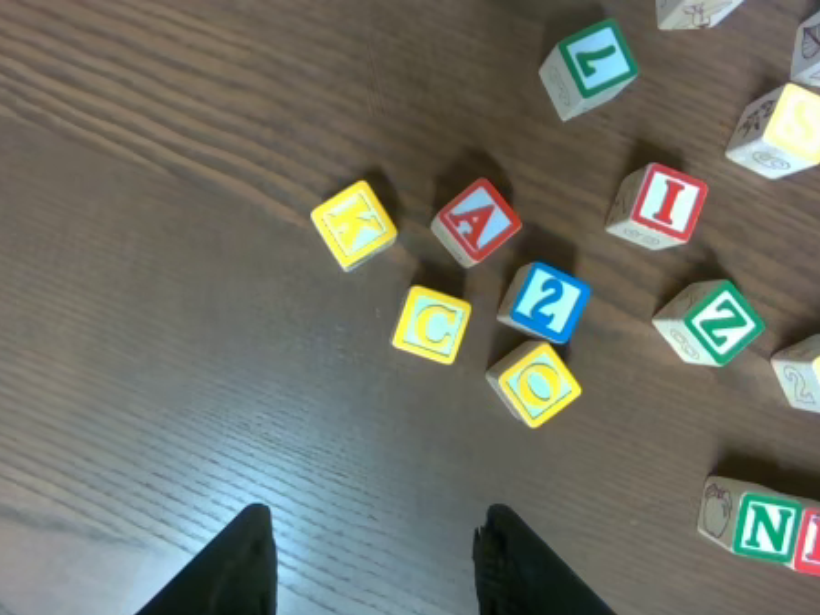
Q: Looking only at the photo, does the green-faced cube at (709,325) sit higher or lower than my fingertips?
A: higher
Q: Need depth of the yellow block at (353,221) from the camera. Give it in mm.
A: approximately 271 millimeters
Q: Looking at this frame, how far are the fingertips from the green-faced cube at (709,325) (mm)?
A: approximately 241 millimeters
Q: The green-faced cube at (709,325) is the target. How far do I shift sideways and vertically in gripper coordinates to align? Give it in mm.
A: right by 157 millimeters / down by 47 millimeters
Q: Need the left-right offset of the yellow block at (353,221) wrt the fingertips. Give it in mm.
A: left by 8 millimeters
